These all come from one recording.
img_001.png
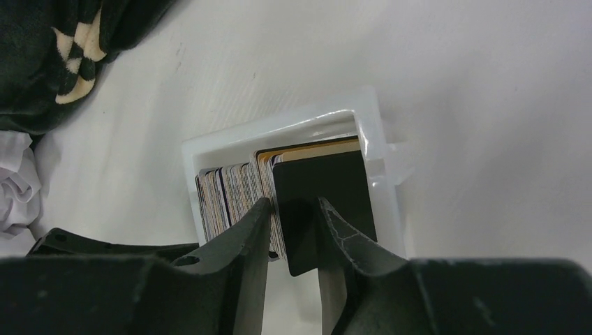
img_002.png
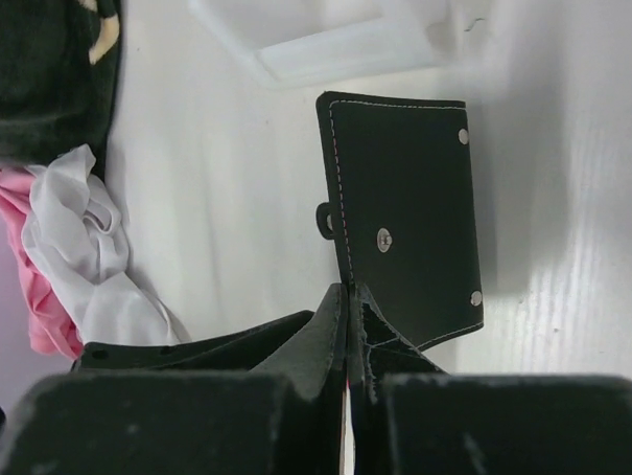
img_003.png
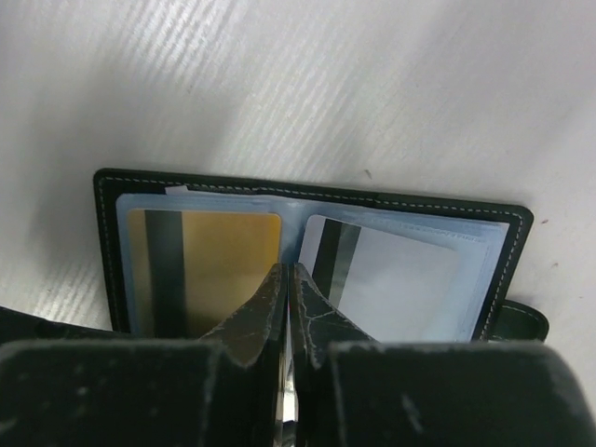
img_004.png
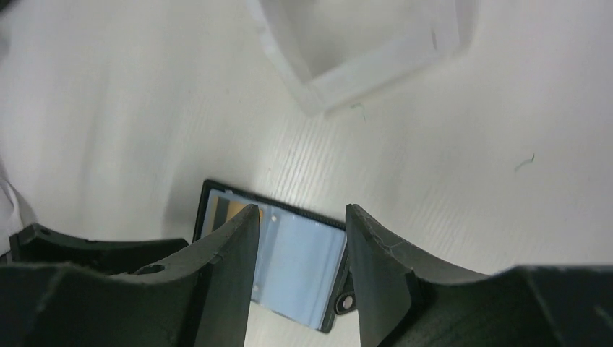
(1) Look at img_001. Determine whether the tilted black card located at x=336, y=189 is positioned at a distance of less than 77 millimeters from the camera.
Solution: no
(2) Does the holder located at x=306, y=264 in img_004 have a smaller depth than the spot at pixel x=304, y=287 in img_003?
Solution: no
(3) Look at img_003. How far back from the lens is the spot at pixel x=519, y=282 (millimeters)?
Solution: 161
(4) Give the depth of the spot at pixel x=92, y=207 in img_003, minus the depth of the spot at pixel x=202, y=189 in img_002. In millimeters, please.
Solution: -267
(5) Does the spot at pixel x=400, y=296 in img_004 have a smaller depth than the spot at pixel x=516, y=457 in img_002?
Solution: no
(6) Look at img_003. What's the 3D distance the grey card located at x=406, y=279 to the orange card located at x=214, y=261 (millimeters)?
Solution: 73
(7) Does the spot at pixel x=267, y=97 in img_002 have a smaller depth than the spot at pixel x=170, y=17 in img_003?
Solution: no
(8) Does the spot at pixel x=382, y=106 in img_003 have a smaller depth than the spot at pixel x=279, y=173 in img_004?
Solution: yes
